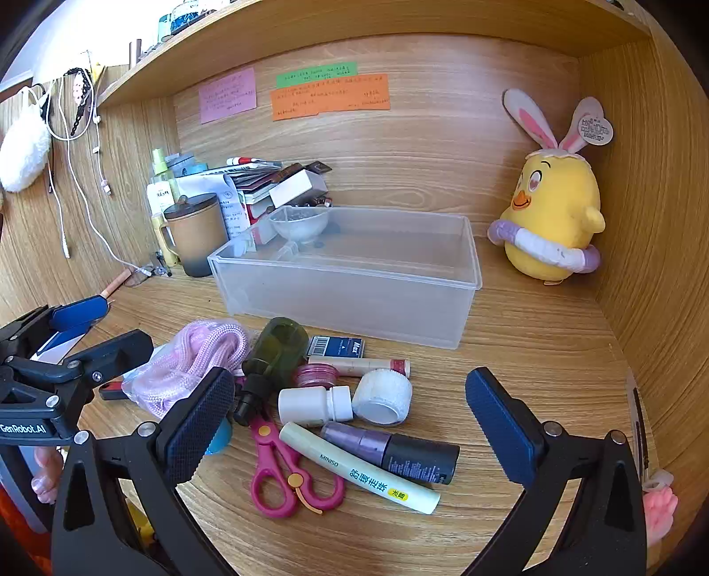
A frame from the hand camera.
<question>Is it pixel (x=293, y=324) or pixel (x=273, y=480) that's closer to the camera?
(A) pixel (x=273, y=480)
(B) pixel (x=293, y=324)</question>
<answer>A</answer>
<question>Is pixel (x=447, y=163) less than 24 cm out from the lens?
(A) No
(B) Yes</question>
<answer>A</answer>
<question>Pixel (x=418, y=177) to pixel (x=273, y=480), how far?
(A) 43.9 cm
(B) 95.8 cm
(C) 209.2 cm</question>
<answer>A</answer>
<question>How far off is pixel (x=429, y=464) from whoever took this picture?
(A) 6.8 cm
(B) 48.0 cm
(C) 25.0 cm
(D) 13.0 cm</question>
<answer>D</answer>
<question>Pixel (x=418, y=177) and pixel (x=493, y=343): which of them is farther from the lens?
(A) pixel (x=493, y=343)
(B) pixel (x=418, y=177)</question>
<answer>B</answer>
